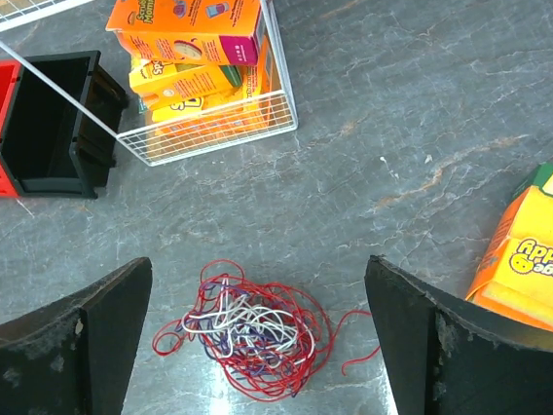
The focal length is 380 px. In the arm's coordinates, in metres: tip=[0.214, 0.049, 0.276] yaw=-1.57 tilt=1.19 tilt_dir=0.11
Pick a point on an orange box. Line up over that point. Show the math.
Orange box: pixel (169, 23)
Where the gripper would land: (325, 308)
Offset right in the image ≈ -0.118 m
Offset up in the image ≈ 0.258 m
Image right, in the arm's axes = (cos(yaw), sin(yaw)) = (cos(-1.57), sin(-1.57)) = (0.001, -1.000)
Image up, in the arm's axes = (-sin(yaw), cos(yaw)) = (1.000, 0.001)
Move = offset right × image right + offset up × image up = -0.118 × (0.001, -1.000) + 0.258 × (1.000, 0.001) = (0.258, 0.118) m
Target = tip + move = (0.214, 0.049) + (0.258, 0.118) = (0.472, 0.167) m
Distance to move = √(0.258² + 0.118²) = 0.284 m
Lined up to begin with (within 0.02 m)? 0.284 ≥ 0.02, so no
